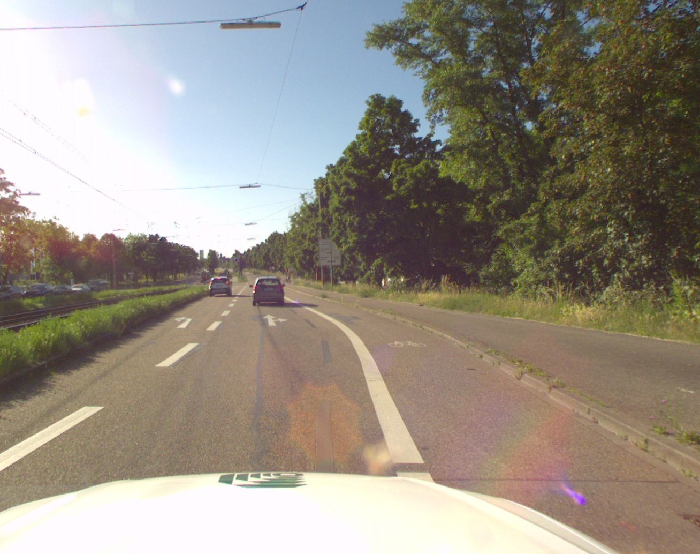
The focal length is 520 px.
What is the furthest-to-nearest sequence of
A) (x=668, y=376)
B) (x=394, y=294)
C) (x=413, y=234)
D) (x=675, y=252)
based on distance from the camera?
1. (x=413, y=234)
2. (x=394, y=294)
3. (x=675, y=252)
4. (x=668, y=376)

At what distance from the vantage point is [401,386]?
7397 millimetres

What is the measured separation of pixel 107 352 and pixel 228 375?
3.93 metres

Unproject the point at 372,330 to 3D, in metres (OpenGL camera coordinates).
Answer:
(0.47, -1.41, -14.15)

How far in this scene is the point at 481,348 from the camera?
10486 mm

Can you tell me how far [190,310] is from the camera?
74.8ft

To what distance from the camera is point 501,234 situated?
18.7 meters

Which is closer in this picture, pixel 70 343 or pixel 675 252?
pixel 70 343

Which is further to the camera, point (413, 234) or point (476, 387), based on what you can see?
point (413, 234)

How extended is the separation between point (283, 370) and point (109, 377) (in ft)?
9.14

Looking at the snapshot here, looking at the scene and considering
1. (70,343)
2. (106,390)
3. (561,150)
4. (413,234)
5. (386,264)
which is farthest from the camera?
(386,264)

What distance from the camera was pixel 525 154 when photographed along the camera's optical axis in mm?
34311

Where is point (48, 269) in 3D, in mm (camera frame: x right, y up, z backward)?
(-42822, 1015, -66940)

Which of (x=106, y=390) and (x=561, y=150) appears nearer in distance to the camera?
(x=106, y=390)

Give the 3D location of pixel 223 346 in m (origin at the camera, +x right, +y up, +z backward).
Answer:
(-2.80, -1.51, -11.00)

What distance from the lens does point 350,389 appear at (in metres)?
7.18

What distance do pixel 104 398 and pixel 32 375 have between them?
1942 mm

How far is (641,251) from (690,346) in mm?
4552

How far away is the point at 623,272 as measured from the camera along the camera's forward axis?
48.4ft

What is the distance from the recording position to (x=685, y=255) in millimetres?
13541

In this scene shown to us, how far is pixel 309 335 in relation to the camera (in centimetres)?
1310

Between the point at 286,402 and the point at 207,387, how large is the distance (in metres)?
1.38

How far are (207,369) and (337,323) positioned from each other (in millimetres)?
7833
